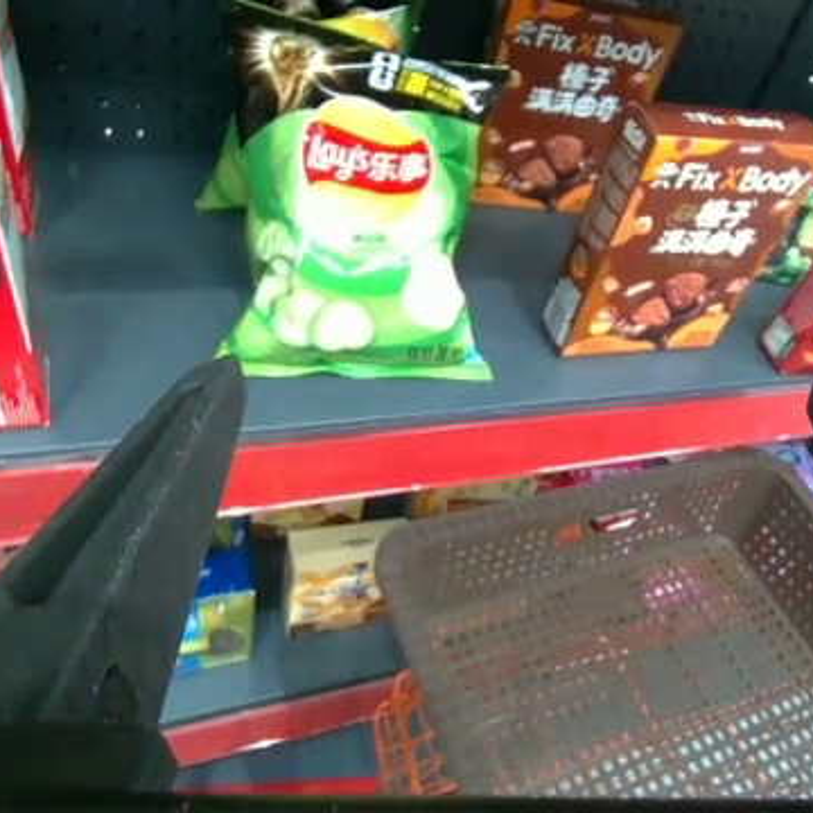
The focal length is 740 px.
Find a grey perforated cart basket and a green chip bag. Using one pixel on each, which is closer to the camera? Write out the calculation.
Grey perforated cart basket: at (647, 631), depth ~ 57.0 cm
Green chip bag: at (360, 120), depth ~ 43.4 cm
Depths: 43.4 < 57.0
Closer to the camera: green chip bag
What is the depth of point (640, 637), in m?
0.565
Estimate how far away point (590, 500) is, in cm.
54.6
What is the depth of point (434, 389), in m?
0.476
